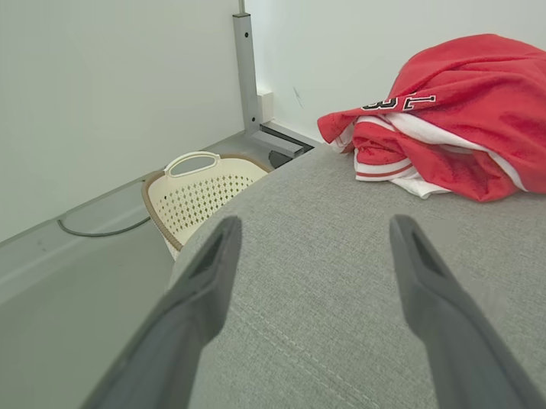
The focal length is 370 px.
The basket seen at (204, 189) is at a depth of 85 cm.
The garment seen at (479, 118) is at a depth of 28 cm.
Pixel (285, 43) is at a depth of 96 cm.
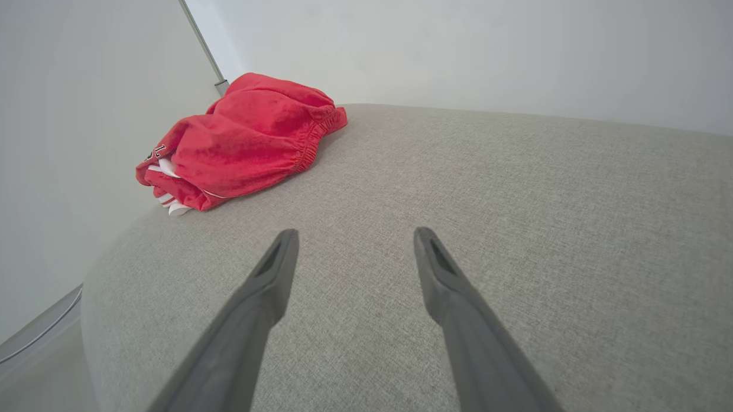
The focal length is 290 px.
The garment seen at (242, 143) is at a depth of 31 cm.
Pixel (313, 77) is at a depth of 79 cm.
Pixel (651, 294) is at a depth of 13 cm.
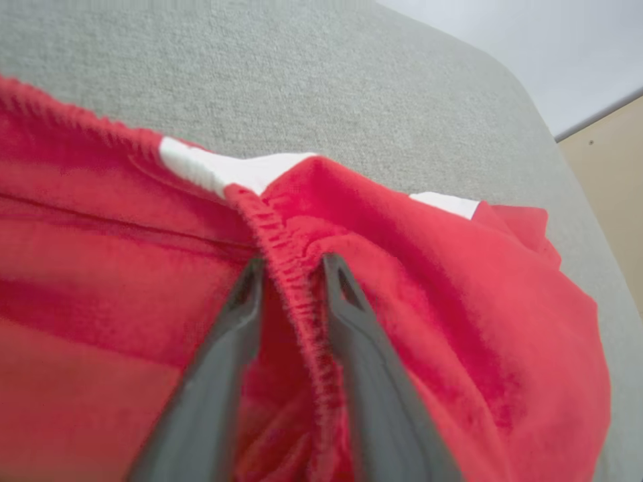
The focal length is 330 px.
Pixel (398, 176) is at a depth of 18 cm.
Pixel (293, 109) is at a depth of 15 cm.
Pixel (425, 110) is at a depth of 24 cm.
